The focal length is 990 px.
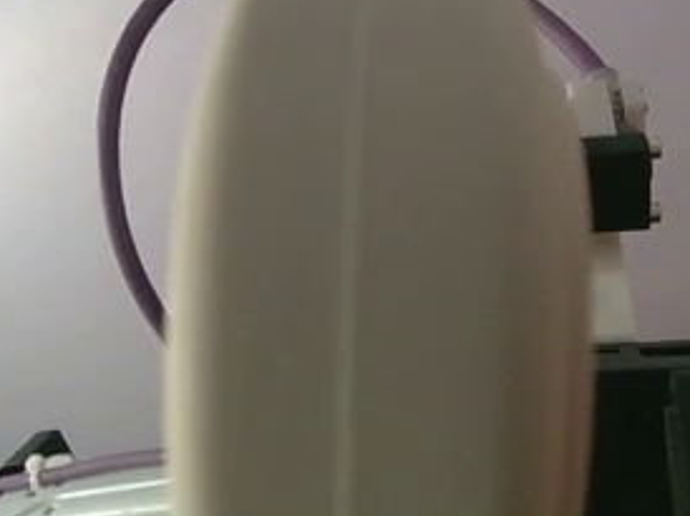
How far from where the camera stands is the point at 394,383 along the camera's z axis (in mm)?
64

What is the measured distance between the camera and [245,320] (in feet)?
0.216

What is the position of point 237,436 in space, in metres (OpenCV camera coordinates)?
(-0.007, 0.011, 0.065)

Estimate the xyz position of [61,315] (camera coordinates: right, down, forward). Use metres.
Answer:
(-0.220, 0.044, 0.781)

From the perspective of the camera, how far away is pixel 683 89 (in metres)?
0.706

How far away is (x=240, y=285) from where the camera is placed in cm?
6.6

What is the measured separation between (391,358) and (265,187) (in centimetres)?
1.4

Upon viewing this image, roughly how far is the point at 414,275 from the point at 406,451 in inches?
0.44

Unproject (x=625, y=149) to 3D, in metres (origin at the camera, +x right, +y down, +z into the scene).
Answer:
(0.064, -0.025, 0.223)

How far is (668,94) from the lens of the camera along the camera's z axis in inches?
27.89

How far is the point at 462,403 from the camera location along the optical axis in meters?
0.065

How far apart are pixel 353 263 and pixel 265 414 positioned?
0.011 m

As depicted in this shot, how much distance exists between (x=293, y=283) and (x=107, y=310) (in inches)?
28.94

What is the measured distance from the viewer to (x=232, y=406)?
0.065m

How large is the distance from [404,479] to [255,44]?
3.2 cm

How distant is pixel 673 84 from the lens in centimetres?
70.6

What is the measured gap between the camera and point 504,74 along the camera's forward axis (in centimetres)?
7.2
